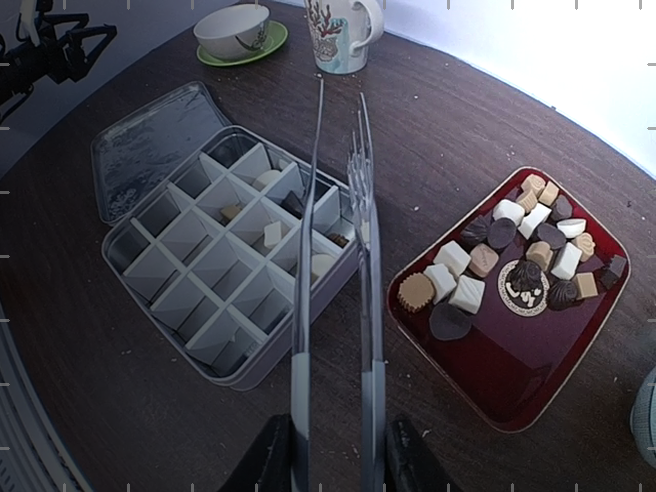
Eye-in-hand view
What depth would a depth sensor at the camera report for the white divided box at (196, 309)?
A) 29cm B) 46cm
A
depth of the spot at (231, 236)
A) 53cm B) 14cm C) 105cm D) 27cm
D
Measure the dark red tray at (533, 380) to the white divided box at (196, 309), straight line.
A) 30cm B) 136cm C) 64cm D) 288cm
A
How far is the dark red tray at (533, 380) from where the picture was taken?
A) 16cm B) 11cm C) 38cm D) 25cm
D
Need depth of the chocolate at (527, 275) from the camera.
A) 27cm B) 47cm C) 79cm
A
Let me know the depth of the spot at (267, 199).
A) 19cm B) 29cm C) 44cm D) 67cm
B
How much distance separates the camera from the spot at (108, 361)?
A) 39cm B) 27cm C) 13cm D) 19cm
B
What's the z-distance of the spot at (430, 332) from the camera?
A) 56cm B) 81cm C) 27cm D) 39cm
C
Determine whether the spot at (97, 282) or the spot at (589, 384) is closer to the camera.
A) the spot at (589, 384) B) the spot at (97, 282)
A
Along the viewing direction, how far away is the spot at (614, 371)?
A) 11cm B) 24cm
B
